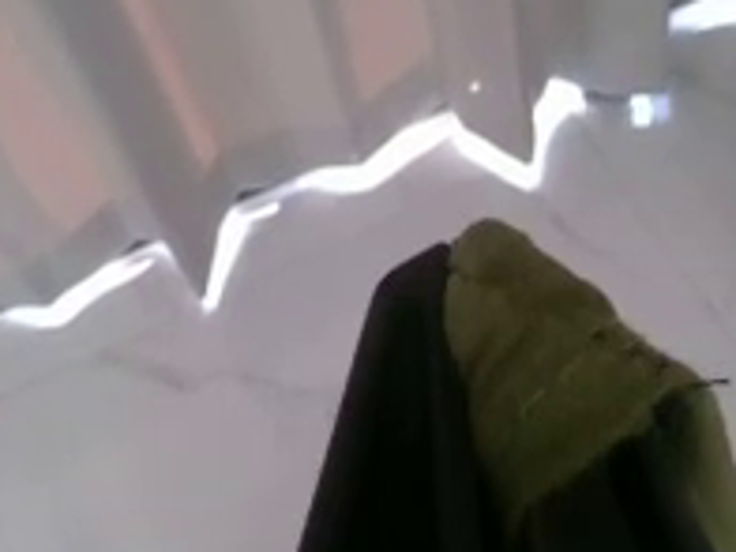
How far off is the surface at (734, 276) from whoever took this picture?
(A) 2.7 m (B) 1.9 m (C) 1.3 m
(C) 1.3 m
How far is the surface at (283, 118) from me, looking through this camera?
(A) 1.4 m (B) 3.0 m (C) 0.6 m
(A) 1.4 m
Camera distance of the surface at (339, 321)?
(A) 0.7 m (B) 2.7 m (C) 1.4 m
(C) 1.4 m
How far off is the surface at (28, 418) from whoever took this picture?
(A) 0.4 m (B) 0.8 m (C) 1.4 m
(C) 1.4 m
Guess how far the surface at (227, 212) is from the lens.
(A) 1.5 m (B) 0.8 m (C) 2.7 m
(A) 1.5 m
